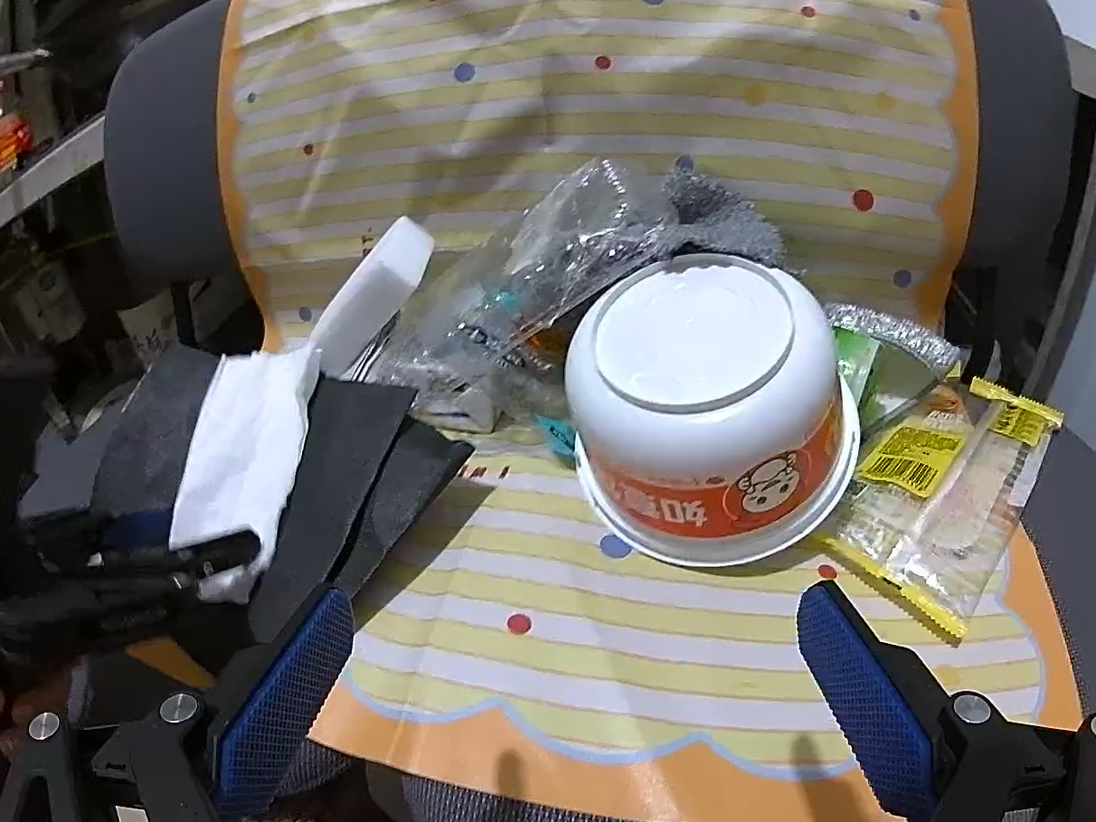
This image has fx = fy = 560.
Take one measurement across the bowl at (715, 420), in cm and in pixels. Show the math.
Actual size ≈ 13.6 cm
Edges: (662, 263), (752, 559)
Apparent size = √((752 - 662)² + (559 - 263)²) = 309 px
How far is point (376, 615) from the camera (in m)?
0.224
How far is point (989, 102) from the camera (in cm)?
24.8
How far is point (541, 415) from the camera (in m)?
0.316
